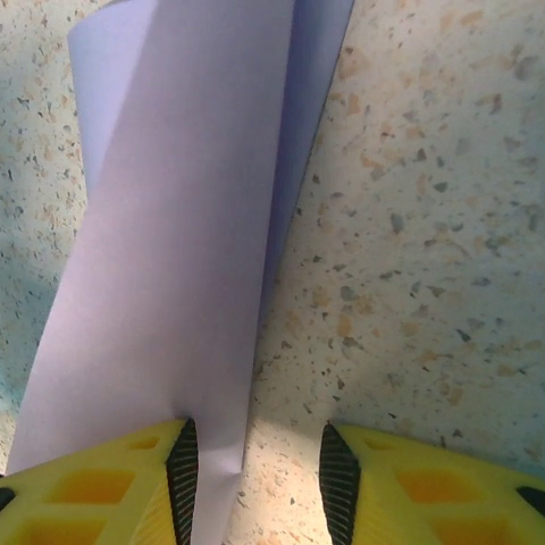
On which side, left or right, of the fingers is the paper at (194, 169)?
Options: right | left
left
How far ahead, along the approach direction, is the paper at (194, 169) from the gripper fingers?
14 mm.
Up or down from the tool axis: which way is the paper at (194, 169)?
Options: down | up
up
